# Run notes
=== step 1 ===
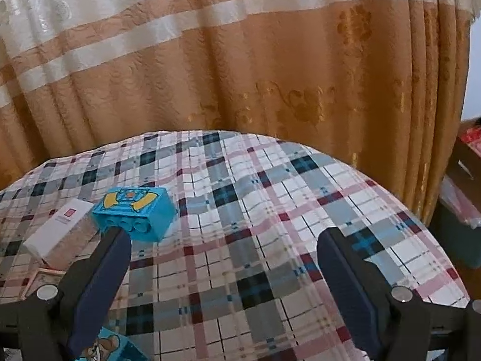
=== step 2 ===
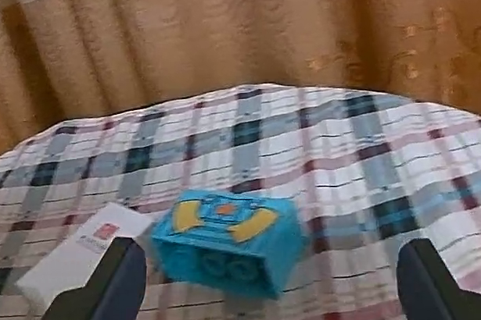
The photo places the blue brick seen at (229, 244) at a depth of 0.21 meters.
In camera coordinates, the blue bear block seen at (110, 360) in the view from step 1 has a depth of 0.13 meters.
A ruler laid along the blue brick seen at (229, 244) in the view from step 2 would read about 0.08 meters.
